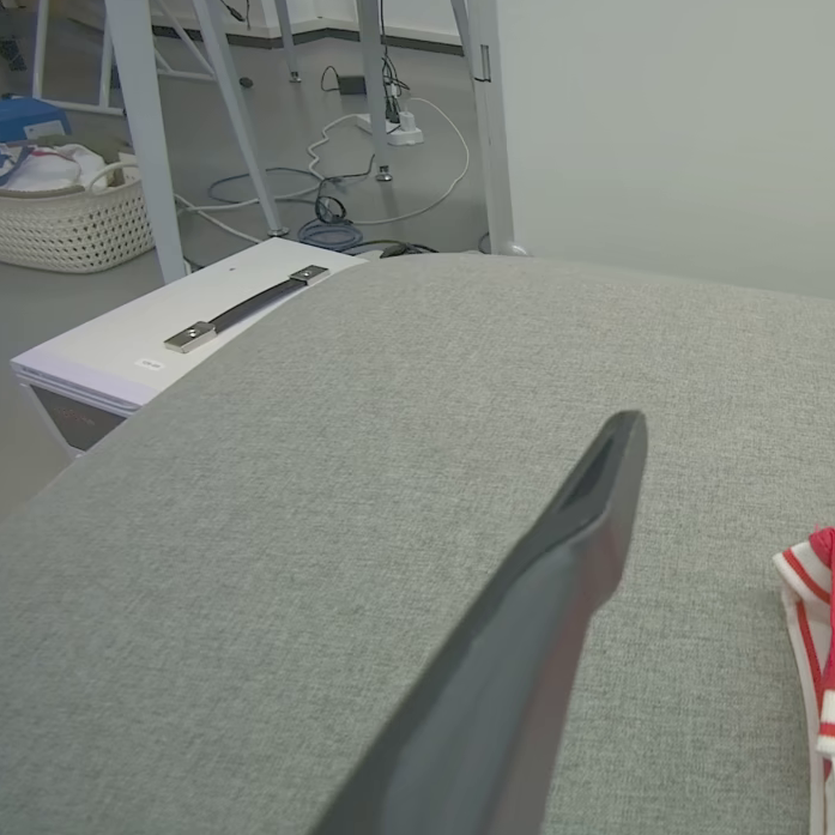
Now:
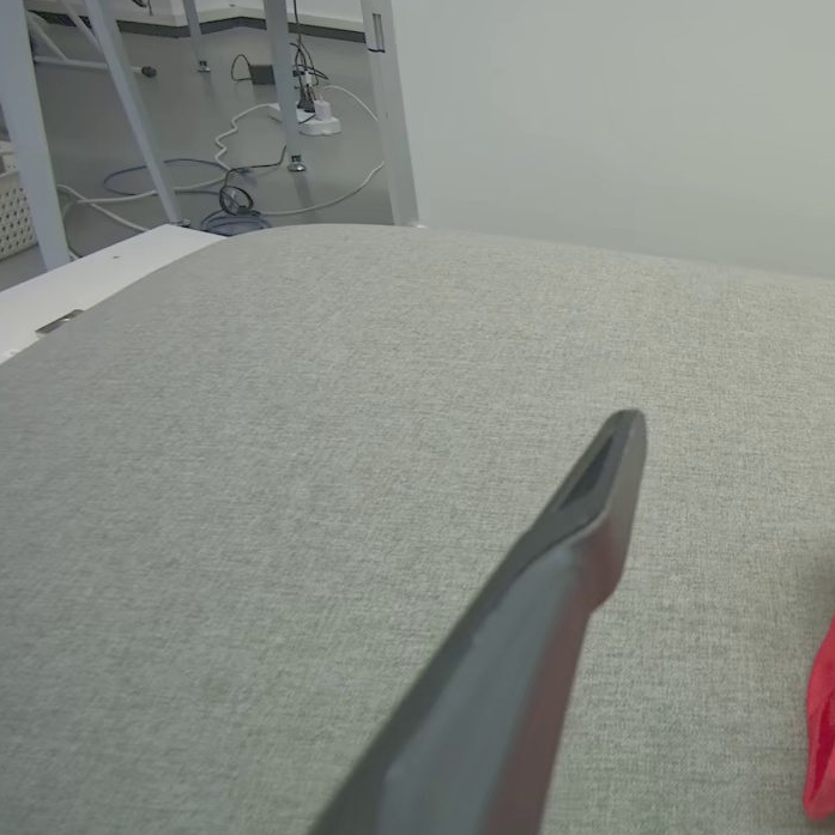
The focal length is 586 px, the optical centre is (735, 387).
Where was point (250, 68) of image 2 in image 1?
[339, 79]
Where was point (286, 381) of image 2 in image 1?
[438, 422]
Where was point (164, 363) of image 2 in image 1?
[324, 401]
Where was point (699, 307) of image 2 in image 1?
[808, 348]
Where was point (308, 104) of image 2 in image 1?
[393, 115]
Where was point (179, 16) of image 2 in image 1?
[273, 28]
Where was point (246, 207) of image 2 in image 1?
[339, 216]
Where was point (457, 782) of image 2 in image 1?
on the gripper
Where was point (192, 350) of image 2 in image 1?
[347, 387]
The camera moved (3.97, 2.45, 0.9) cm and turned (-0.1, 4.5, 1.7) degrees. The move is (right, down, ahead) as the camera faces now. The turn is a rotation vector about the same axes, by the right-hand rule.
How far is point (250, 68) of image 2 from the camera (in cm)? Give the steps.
Same point in image 1: (339, 79)
Lens distortion: too large to triangulate
Depth by eye: about 185.7 cm
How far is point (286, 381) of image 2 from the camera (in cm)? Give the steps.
Same point in image 1: (438, 422)
Lens distortion: too large to triangulate
Depth by eye: about 26.5 cm
